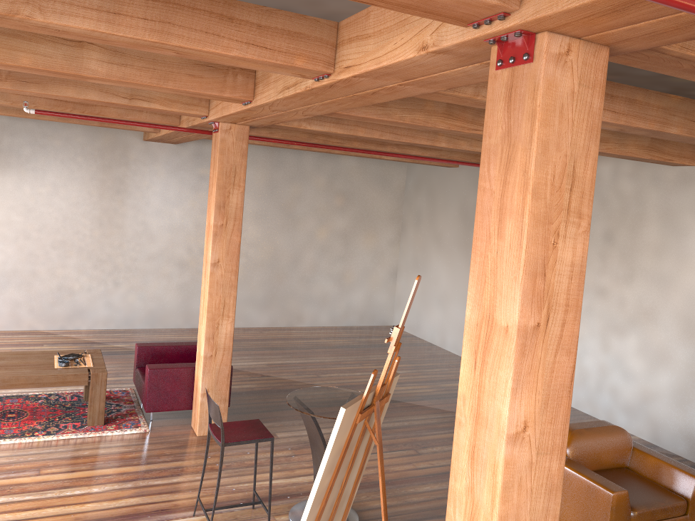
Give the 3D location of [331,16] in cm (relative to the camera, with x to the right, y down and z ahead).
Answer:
(-8, -125, 318)

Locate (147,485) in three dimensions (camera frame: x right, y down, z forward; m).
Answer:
(-1.63, 1.83, 5.24)

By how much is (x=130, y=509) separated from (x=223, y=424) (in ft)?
3.15

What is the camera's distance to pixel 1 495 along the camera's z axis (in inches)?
192

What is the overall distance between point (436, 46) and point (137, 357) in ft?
19.0

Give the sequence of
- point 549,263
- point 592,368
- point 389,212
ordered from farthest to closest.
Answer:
point 389,212 > point 592,368 > point 549,263

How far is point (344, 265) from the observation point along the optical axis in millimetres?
11953

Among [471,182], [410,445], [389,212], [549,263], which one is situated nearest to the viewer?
[549,263]

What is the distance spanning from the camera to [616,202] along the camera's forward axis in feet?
25.3

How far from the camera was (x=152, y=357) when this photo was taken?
23.7ft

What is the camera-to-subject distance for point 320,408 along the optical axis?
15.4 ft

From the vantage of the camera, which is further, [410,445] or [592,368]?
[592,368]

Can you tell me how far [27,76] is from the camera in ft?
17.2

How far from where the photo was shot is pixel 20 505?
15.6 feet

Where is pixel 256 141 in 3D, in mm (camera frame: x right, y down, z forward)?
(-1330, -1736, 9140)

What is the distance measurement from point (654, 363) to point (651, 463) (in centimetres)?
222

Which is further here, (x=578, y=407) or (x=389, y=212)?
(x=389, y=212)

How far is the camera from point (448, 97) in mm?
3763

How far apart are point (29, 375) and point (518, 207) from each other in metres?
5.39

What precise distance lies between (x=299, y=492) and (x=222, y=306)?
1.91 meters

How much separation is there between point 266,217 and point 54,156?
3517 millimetres

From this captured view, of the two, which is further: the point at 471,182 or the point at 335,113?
the point at 471,182

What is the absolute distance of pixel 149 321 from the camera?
34.6ft
